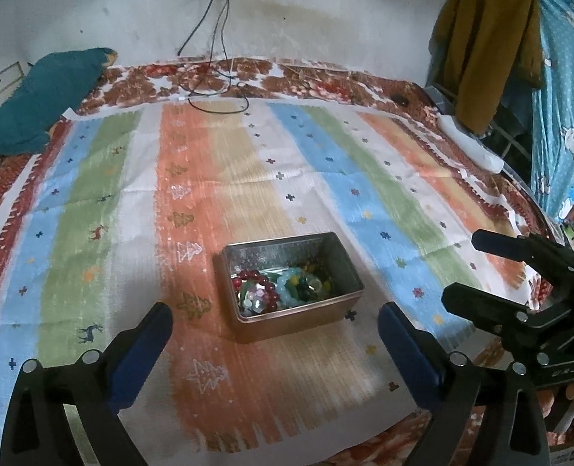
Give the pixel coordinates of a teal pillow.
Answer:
(42,98)

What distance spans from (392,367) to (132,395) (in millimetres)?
282

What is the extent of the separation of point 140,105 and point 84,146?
238mm

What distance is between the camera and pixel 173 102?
62.6 centimetres

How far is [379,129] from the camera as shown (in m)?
0.780

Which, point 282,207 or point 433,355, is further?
point 282,207

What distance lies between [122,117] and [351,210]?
2.099 ft

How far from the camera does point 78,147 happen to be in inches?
17.06

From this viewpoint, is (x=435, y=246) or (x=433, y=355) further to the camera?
(x=435, y=246)

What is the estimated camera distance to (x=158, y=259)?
0.300 m

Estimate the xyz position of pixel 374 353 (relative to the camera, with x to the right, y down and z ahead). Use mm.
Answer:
(107, 144, 269)

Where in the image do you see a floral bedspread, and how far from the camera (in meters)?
(311, 82), 0.901 meters

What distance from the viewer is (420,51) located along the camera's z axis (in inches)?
39.47

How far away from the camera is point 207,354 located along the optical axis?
0.238m

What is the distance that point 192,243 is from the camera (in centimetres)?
33.0

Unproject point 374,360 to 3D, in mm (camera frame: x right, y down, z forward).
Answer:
(105, 150, 262)

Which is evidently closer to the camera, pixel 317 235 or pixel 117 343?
pixel 117 343

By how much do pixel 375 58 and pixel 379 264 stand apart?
1.172m

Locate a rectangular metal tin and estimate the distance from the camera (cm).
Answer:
(299,324), 26.4 cm

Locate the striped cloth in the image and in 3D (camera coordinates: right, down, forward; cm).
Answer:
(187, 169), at (-18.4, -12.0, 44.1)

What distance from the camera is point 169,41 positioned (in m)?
0.727
